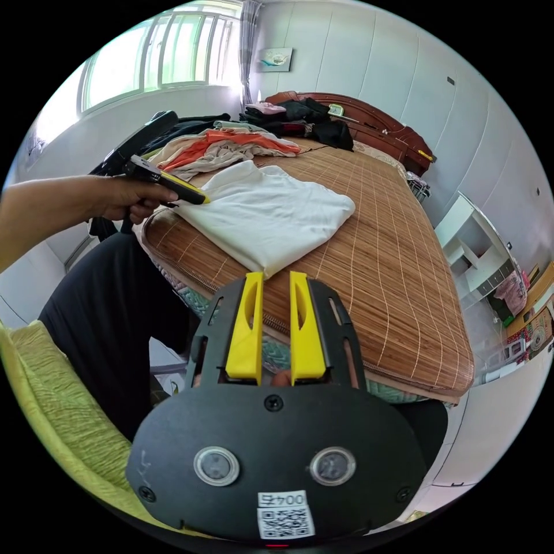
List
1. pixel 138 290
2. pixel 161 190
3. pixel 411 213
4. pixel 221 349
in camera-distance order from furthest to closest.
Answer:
1. pixel 411 213
2. pixel 138 290
3. pixel 161 190
4. pixel 221 349

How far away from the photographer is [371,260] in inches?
13.52

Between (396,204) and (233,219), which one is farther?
(396,204)

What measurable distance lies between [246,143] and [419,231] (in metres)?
0.90

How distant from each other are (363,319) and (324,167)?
0.84 m

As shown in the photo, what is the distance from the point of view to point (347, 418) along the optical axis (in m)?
0.04

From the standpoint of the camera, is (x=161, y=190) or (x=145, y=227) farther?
(x=145, y=227)

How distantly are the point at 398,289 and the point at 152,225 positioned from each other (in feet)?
1.80

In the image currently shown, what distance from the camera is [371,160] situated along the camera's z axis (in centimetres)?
124.1

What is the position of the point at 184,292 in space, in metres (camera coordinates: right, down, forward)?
(-0.183, 0.023, 0.283)

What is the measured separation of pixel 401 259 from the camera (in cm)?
37.3

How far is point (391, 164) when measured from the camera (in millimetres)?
1368

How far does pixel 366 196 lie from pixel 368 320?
0.61 meters

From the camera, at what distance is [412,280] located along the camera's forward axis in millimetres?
328

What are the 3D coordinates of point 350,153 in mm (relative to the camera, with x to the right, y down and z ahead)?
(727, -1277, 1219)

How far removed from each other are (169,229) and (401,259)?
0.58 meters

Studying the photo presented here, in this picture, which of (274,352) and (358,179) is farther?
(358,179)

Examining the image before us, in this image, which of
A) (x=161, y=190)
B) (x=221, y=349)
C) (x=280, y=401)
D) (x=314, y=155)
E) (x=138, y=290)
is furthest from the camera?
(x=314, y=155)

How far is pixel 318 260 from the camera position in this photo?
11.22 inches

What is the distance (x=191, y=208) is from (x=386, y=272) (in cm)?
44.2

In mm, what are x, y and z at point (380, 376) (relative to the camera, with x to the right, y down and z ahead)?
(149, 139, 181)

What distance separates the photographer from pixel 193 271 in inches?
9.31

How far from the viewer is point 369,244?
38.2cm
